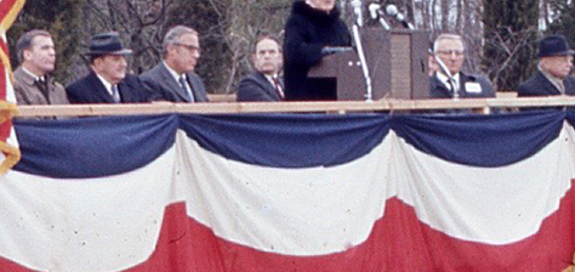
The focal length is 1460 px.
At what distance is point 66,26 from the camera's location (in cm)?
2176

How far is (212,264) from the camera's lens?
27.1ft

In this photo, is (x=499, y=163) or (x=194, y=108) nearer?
(x=194, y=108)

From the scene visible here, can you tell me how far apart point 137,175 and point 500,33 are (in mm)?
19623

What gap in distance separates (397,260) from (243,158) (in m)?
1.49

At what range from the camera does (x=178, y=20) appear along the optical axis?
24.9 meters

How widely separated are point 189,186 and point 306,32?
1.78 m

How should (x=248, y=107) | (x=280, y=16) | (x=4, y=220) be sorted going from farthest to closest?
(x=280, y=16)
(x=248, y=107)
(x=4, y=220)

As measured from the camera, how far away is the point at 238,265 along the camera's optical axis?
8373 mm

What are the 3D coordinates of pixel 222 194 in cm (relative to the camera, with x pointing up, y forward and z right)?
(-33, 828, -37)

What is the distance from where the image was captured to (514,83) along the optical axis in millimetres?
26120

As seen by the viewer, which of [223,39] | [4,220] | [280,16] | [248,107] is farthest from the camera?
[280,16]

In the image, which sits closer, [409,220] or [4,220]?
[4,220]

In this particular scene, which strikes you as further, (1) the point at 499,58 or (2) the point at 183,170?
(1) the point at 499,58

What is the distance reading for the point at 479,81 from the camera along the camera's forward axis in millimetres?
11696

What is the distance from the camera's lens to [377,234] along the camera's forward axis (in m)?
9.14

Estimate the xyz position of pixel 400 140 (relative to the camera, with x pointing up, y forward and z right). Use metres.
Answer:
(-0.03, 9.33, 0.72)

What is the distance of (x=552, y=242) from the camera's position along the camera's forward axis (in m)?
10.5

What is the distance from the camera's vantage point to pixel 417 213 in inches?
372

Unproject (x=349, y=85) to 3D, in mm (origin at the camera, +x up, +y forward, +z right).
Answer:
(320, 9300, 396)

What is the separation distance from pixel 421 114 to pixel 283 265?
5.36ft

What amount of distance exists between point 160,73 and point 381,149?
1.81 m

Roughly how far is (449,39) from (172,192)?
3.81 meters
